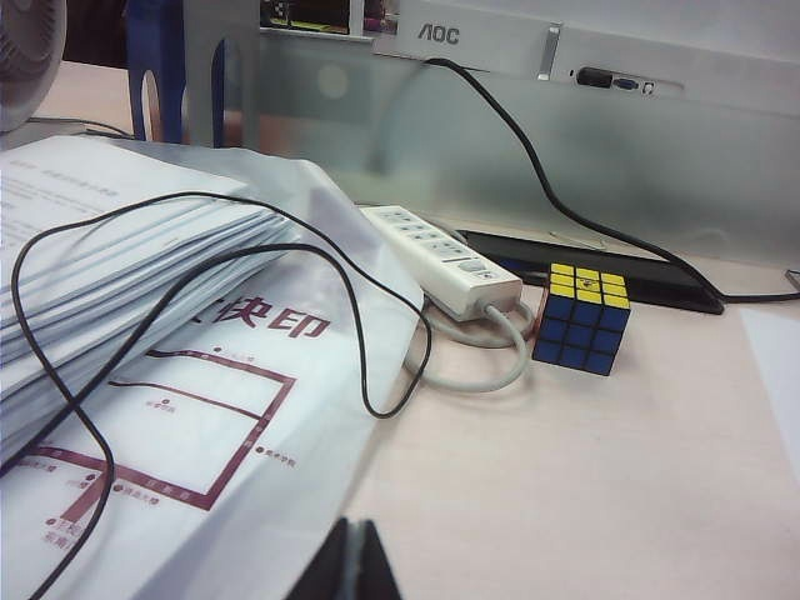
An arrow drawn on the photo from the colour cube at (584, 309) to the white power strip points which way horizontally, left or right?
Left.
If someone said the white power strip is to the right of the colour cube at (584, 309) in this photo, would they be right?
No.
